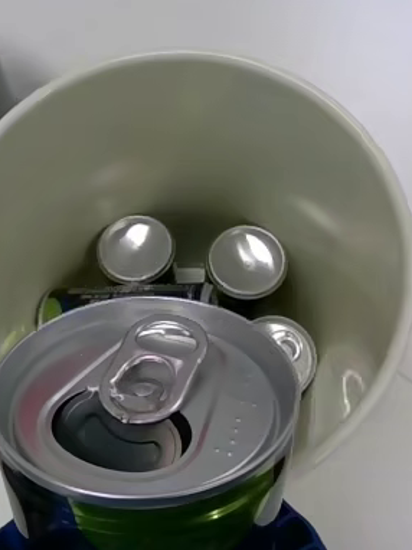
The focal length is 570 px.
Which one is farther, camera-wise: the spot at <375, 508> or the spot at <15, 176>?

Between the spot at <375, 508> and the spot at <15, 176>, the object deeper in the scene is the spot at <375, 508>.

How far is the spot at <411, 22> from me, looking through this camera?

The depth of the spot at <411, 22> is 562 mm.

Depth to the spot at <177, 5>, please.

From where the picture was taken, the spot at <177, 5> is about 580 mm away.

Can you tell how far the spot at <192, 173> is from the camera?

The image puts the spot at <192, 173> at a depth of 361 mm.

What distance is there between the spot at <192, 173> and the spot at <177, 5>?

The actual distance between the spot at <192, 173> and the spot at <177, 5> is close to 297 mm.

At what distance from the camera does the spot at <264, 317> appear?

From the viewpoint of this photo, the spot at <264, 317> is 360 mm away.

